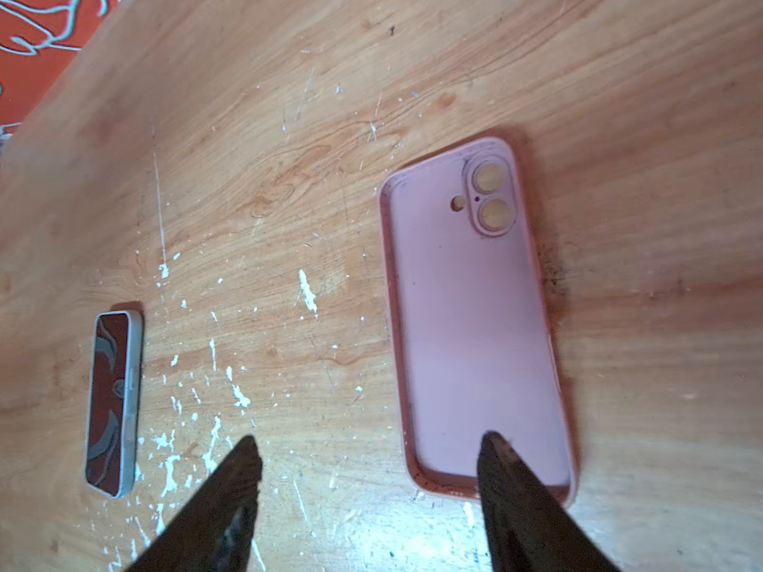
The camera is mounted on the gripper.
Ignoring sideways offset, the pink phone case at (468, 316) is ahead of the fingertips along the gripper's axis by 3.0in.
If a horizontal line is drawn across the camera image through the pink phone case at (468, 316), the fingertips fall below it.
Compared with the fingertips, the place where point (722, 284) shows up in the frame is higher.
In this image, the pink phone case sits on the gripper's right.
